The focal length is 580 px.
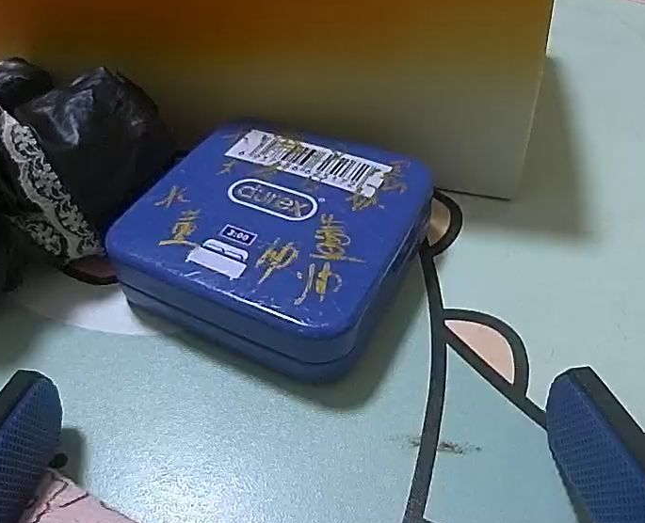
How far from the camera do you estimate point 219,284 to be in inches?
5.01

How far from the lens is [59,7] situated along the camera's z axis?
0.16m

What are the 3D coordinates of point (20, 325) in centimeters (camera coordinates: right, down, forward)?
(-8.3, 2.0, 14.7)

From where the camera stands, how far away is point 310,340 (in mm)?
122

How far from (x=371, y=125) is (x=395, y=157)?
0.053 feet

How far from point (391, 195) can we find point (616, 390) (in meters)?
0.08

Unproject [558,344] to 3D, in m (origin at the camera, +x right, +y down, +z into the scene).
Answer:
(0.060, 0.022, 0.140)

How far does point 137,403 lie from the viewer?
13.4 cm

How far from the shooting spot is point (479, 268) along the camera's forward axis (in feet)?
0.52

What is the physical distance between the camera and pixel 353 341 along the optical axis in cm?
12.7

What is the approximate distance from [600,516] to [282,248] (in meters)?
0.09

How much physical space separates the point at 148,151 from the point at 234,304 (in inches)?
2.50

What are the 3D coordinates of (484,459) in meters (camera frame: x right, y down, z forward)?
(0.035, 0.044, 0.121)

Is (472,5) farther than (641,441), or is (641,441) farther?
(472,5)

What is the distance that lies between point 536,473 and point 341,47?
117 mm

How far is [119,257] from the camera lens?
0.14 metres

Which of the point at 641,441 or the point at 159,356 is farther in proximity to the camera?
the point at 159,356

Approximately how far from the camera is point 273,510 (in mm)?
116

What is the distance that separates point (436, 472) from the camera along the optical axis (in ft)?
0.39

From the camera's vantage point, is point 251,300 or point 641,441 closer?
point 641,441

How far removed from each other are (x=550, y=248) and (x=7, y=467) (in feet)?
0.49
